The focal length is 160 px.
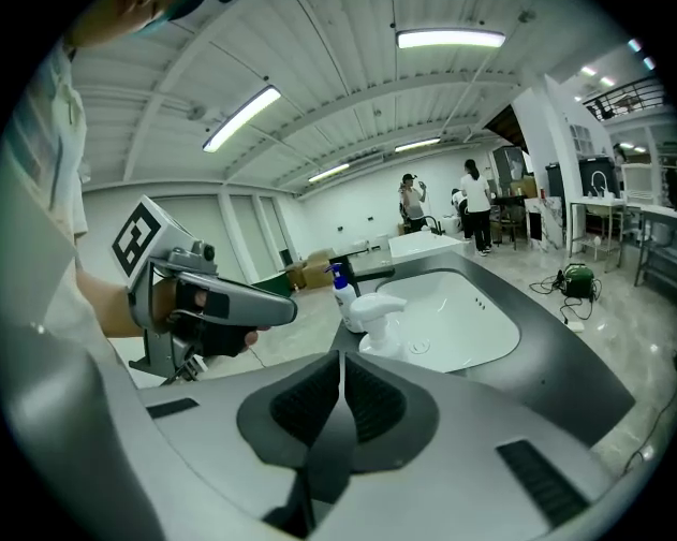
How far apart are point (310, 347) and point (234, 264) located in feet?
8.736

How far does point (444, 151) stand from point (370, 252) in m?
4.100

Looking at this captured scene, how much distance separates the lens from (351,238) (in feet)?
18.077

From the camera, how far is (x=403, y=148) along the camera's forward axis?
357.2 cm

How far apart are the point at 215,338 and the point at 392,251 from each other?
2055 mm

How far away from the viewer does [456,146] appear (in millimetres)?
3535

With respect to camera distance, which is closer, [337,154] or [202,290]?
[202,290]

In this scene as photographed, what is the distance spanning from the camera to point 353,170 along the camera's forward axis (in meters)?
4.507

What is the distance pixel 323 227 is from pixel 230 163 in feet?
11.533

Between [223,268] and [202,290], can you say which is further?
[223,268]

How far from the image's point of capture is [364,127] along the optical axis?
9.149ft

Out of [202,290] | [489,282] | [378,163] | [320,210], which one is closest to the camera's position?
[202,290]

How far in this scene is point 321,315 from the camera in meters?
2.430

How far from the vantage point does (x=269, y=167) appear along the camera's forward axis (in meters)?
3.399

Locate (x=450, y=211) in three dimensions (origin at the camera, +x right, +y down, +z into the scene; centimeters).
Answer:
(351.6, -186.8, 437.5)

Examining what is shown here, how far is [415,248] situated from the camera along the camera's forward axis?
6.000ft

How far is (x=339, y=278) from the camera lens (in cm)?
37.6

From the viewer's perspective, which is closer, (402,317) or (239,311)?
(239,311)

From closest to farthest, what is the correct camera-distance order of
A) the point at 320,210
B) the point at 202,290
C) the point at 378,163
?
the point at 202,290 → the point at 378,163 → the point at 320,210

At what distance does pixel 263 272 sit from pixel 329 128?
355.0 cm

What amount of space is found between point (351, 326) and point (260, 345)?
7.081 feet

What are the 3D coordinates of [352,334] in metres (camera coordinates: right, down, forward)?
(0.035, 0.162, 0.395)

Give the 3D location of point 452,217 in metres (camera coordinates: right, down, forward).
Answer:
(3.363, -1.593, 4.107)
